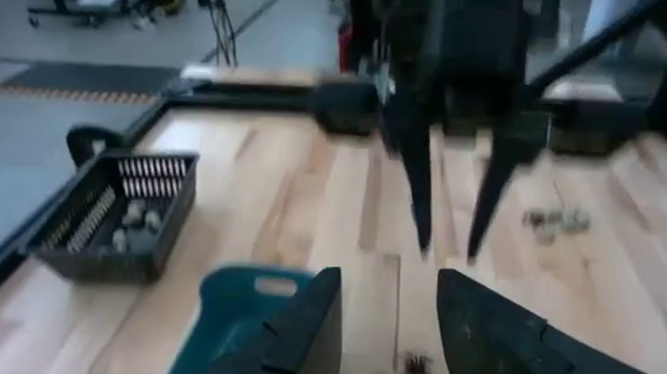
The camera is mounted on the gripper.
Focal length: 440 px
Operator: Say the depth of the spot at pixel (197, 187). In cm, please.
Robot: 51.6
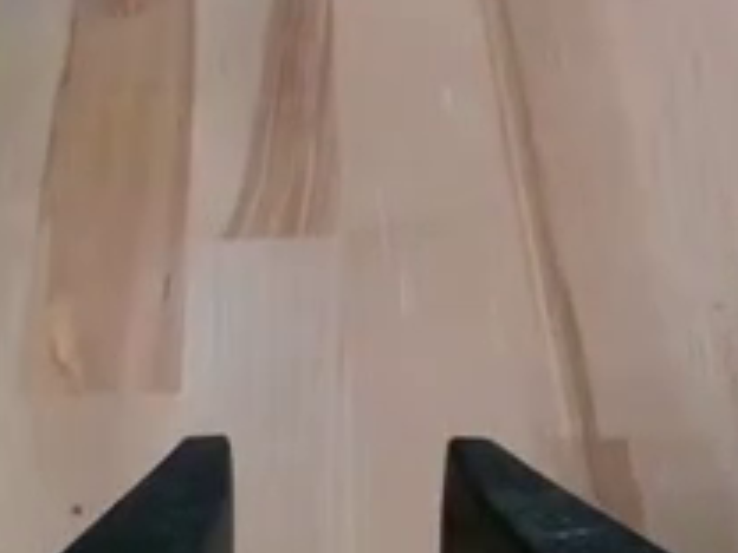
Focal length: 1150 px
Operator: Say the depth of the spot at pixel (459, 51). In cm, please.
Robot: 36.4
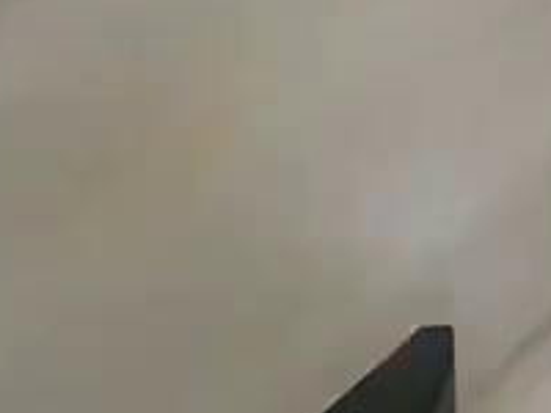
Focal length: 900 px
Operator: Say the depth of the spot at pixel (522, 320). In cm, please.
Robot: 19.5
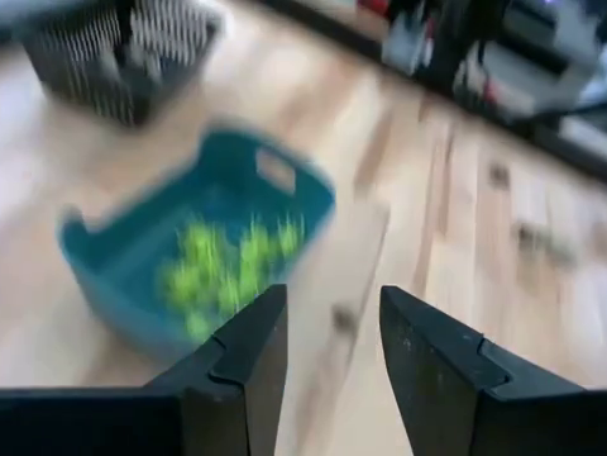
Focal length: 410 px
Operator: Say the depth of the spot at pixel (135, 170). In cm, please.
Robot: 30.4
